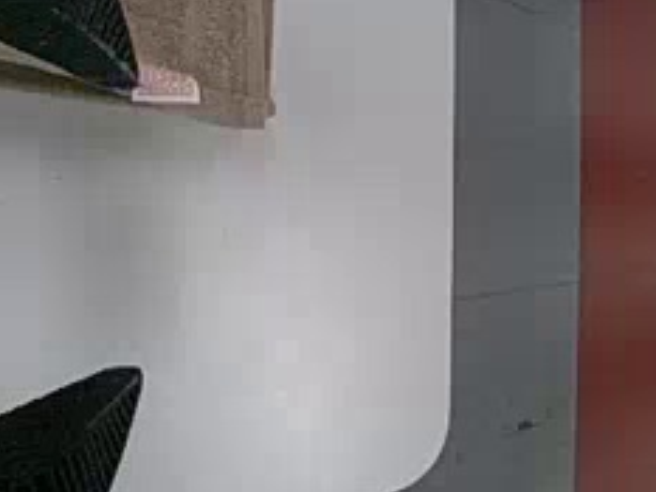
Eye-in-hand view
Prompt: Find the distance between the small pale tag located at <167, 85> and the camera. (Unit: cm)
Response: 23.9

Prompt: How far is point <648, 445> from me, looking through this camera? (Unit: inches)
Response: 92.2

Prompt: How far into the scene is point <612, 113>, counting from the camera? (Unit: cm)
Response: 205.5

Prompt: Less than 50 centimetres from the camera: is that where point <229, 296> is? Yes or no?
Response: Yes.

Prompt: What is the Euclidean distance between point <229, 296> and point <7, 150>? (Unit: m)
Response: 0.112

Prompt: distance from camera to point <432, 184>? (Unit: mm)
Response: 372

